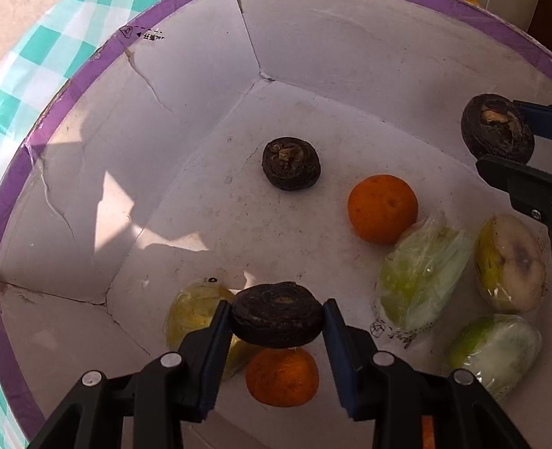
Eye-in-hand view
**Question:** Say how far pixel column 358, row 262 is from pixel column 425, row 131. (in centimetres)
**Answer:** I'd say 11.1 cm.

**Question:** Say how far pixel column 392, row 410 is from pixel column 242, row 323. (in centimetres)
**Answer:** I'd say 6.9 cm.

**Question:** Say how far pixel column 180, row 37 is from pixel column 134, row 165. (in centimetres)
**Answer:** I'd say 9.3 cm.

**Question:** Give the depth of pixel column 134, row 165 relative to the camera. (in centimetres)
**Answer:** That's 16.8 cm.

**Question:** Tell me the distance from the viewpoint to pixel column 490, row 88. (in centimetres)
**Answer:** Close to 10.8 cm.

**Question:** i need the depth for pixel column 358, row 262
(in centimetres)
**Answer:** Maybe 16.0 cm.

